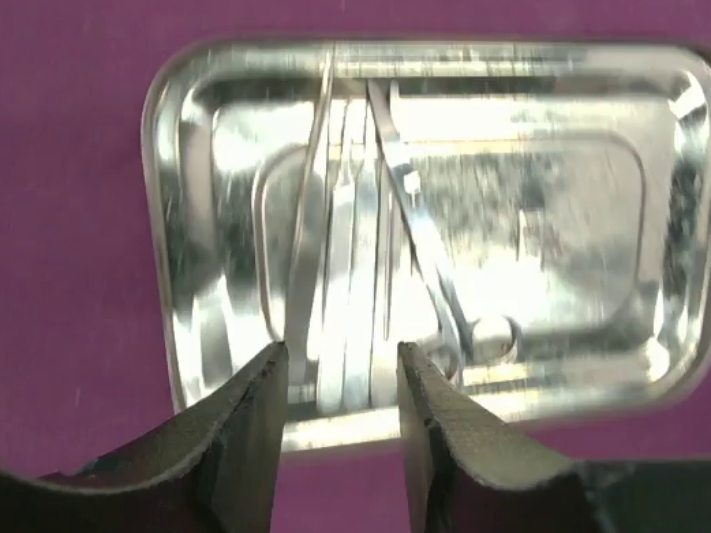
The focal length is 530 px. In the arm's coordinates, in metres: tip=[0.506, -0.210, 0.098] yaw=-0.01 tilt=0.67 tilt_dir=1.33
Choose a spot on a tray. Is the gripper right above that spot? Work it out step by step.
Tray: pixel (157, 202)
Going straight down, the gripper lands at: (319, 285)
Gap right in the picture ≈ -0.061 m
Gap up in the picture ≈ 0.034 m
Picture right, in the arm's axes = (cos(yaw), sin(yaw)) = (cos(-0.01), sin(-0.01)) = (1.000, -0.010)
Picture up, in the arm's axes = (-sin(yaw), cos(yaw)) = (0.010, 1.000)
Move = gap right * picture right + gap up * picture up = -0.061 * (1.000, -0.010) + 0.034 * (0.010, 1.000) = (-0.061, 0.035) m
Target = tip + move = (0.506, -0.210) + (-0.061, 0.035) = (0.445, -0.175) m
Distance to move = sqrt((-0.061)^2 + 0.035^2) = 0.070 m
Lined up (within 0.02 m)? 0.070 >= 0.02, so no
